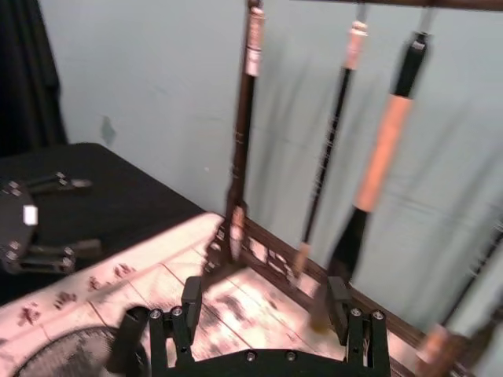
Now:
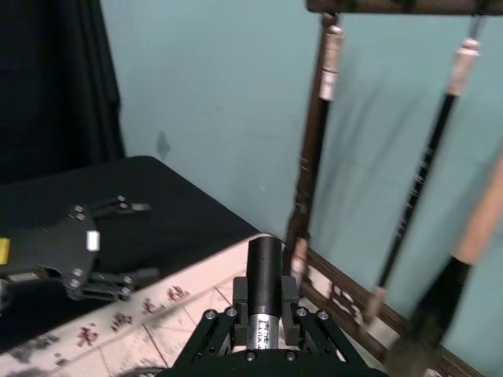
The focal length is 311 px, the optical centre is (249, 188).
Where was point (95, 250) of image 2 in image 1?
[33, 224]
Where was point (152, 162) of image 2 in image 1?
[95, 147]
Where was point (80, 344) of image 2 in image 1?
[20, 324]
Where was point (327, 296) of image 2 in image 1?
[264, 261]
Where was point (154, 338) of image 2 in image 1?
[100, 311]
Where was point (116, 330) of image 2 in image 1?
[60, 308]
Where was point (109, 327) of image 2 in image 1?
[52, 306]
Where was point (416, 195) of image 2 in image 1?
[327, 157]
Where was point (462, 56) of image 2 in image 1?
[353, 36]
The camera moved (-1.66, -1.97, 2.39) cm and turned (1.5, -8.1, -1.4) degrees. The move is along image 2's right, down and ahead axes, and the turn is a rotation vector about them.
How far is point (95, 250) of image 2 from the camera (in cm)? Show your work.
Match in image 1: (33, 224)
Lens distortion: small
Corrected for the turn = (33, 224) rotated by (-1.5, 8.1, 1.4) degrees = (91, 225)
Shift in y = 225 - 250 = -25 px
Pixels from centre = 225 - 188 = 37 px
Depth = (focal length · move down - pixels from centre · move ahead) / shift = (311 · (-1.97) - 37 · 2.39) / (-25) = (-612.67 - 88.43) / (-25) = -701.1 / (-25) = 28.0 cm
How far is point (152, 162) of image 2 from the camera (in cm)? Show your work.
Match in image 1: (95, 147)
Lens distortion: small
Corrected for the turn = (95, 147) rotated by (-1.5, 8.1, 1.4) degrees = (148, 154)
Shift in y = 154 - 162 = -8 px, too small to triangulate
Depth by eye ≈ 73.1 cm
